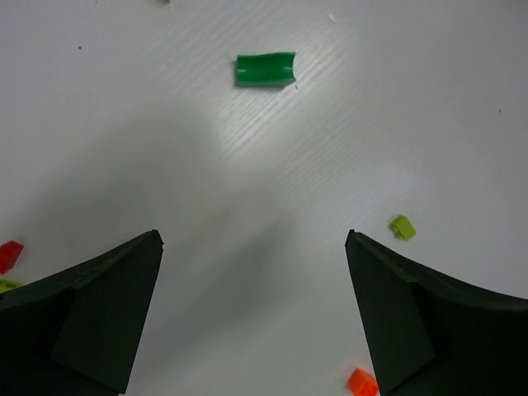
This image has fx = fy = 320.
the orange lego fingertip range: 17.0 cm
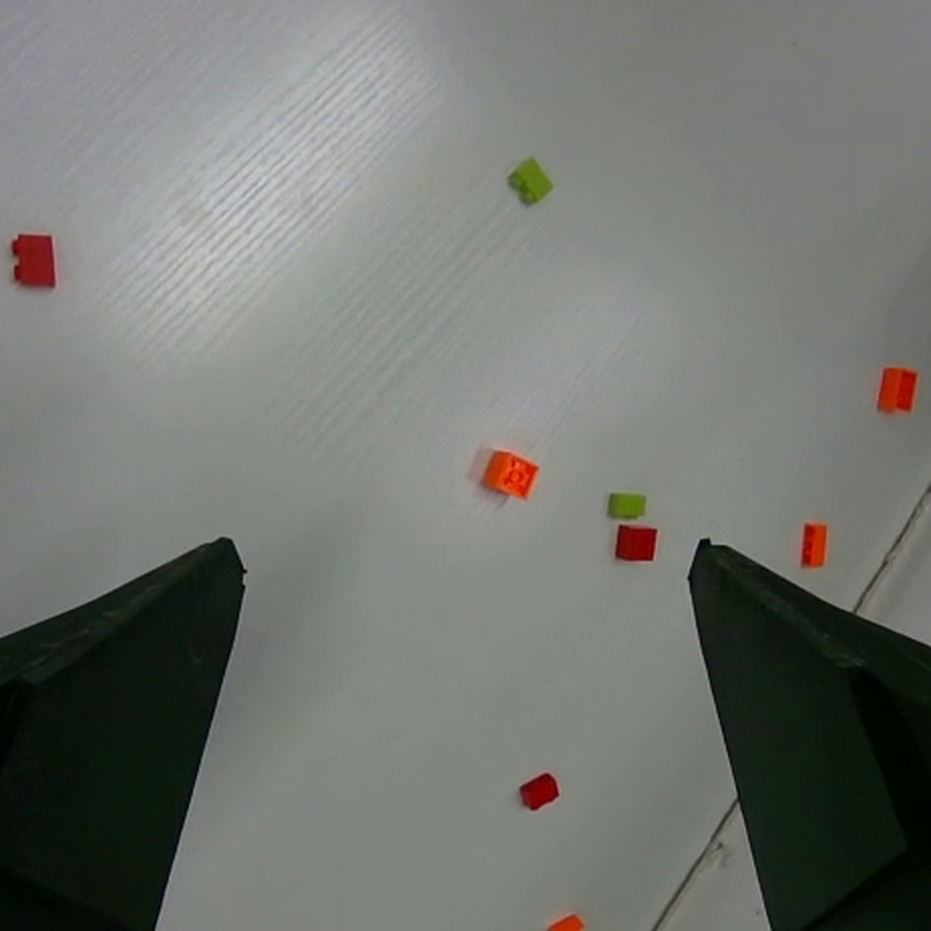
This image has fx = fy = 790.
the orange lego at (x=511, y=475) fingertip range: 18.5 cm
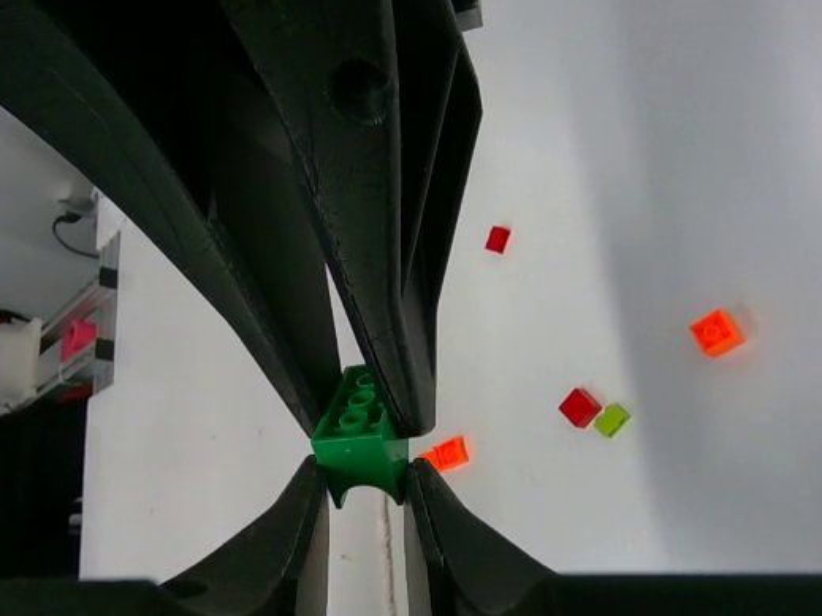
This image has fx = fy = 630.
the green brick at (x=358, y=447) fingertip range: 2.2 cm
